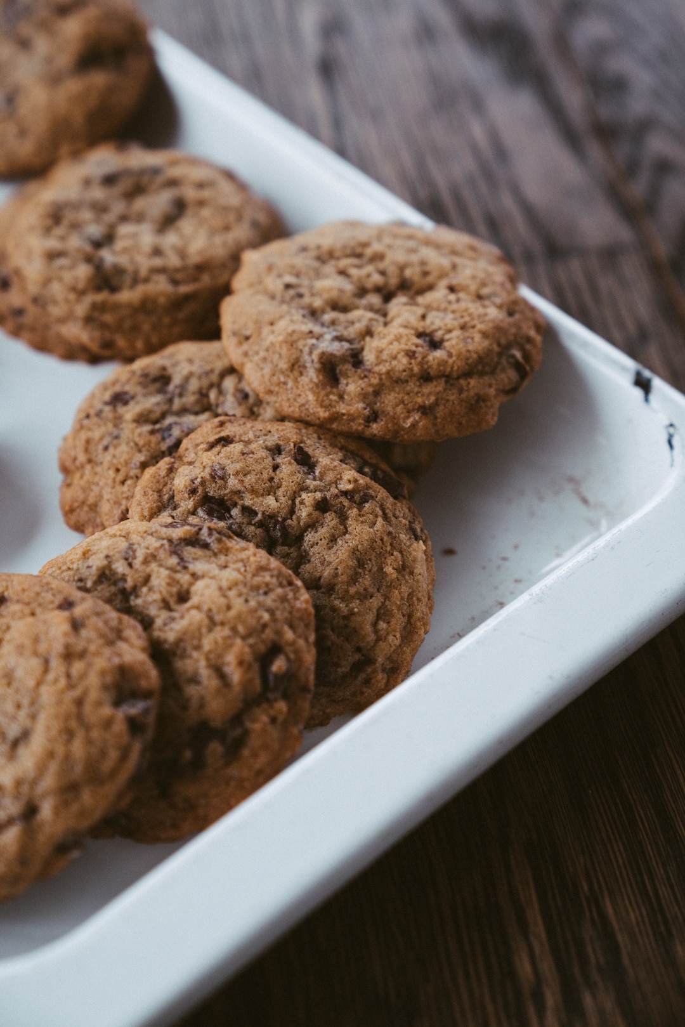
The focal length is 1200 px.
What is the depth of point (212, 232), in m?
0.30
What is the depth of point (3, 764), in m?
0.21
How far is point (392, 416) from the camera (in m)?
0.25
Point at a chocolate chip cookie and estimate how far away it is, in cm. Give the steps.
Pixel: (162, 425)
Opposite edges: (59, 450), (432, 444)
Apparent size = √((432 - 59)² + (450 - 444)²) = 373 px
True size ≈ 8.4 cm
Distance = focal length × true size / apparent size = 1200 × 8.4 / 373 = 27.0 cm
